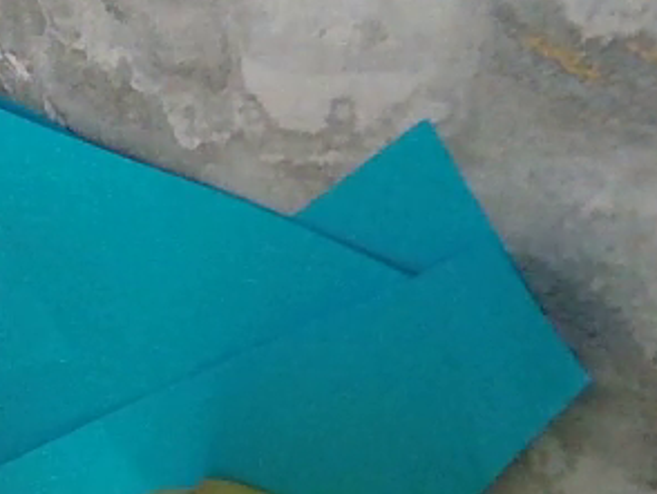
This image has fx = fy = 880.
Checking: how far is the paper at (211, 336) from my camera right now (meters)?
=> Close to 0.089m.
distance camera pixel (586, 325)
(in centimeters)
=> 6.6cm or so.
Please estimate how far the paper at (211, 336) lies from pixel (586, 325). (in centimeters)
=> About 3.8cm apart.
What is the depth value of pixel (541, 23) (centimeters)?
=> The camera is 6.2cm from pixel (541, 23).
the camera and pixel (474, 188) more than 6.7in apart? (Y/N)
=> N
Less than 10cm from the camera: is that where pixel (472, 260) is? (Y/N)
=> Y
